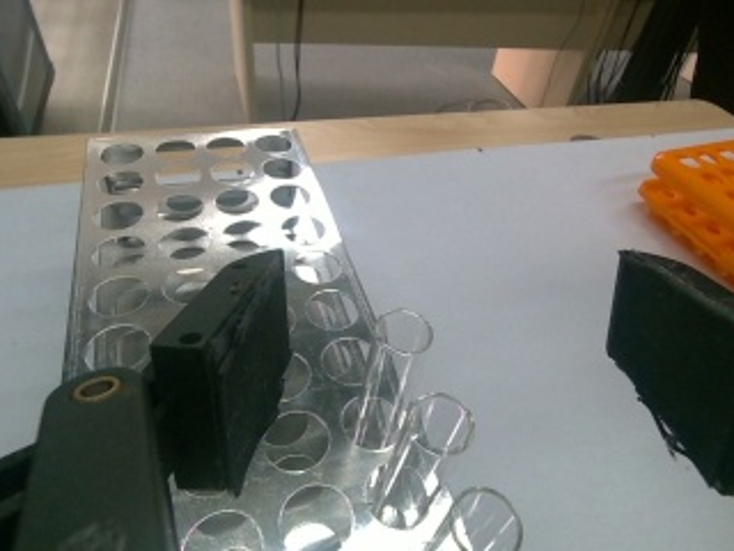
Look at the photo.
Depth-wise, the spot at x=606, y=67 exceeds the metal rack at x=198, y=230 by 1459 mm.
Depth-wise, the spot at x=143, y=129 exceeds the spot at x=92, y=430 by 1625 mm.
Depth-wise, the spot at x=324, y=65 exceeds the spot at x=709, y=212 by 1836 mm.
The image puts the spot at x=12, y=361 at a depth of 244 mm.
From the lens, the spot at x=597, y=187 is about 398 mm away.
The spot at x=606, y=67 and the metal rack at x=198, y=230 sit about 1852 mm from each other.
